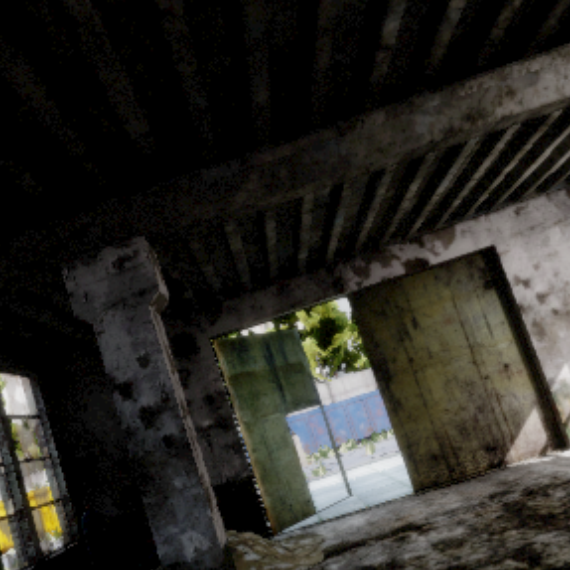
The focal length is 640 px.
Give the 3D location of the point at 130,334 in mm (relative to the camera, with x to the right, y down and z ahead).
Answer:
(-1419, 466, 5652)

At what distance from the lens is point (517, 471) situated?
10837 millimetres

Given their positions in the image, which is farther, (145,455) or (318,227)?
(318,227)

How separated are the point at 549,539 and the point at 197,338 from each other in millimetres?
7103

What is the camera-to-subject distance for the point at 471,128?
6.21 m

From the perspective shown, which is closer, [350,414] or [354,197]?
[354,197]

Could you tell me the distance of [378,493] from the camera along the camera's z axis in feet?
44.6

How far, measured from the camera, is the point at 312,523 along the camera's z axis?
12211mm

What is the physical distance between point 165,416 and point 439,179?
580 cm

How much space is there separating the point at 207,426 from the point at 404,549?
15.9ft

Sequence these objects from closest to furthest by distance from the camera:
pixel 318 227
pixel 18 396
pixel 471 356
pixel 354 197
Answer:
pixel 354 197 < pixel 318 227 < pixel 471 356 < pixel 18 396

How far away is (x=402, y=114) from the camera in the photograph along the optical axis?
6.11 m

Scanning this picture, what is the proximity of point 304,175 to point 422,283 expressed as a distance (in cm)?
687

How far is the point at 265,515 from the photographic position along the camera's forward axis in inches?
449

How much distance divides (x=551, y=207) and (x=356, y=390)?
27.1 m

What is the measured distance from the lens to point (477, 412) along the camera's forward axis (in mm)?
11915

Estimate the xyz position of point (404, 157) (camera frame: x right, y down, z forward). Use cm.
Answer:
(109, -116, 632)

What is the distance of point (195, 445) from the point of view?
573 centimetres

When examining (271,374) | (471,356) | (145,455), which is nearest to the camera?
(145,455)

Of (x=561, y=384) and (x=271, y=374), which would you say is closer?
(x=561, y=384)

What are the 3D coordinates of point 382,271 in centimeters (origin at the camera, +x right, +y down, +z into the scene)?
(177, -20, 1221)

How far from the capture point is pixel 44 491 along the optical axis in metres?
30.1

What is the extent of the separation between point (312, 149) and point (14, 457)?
666 cm
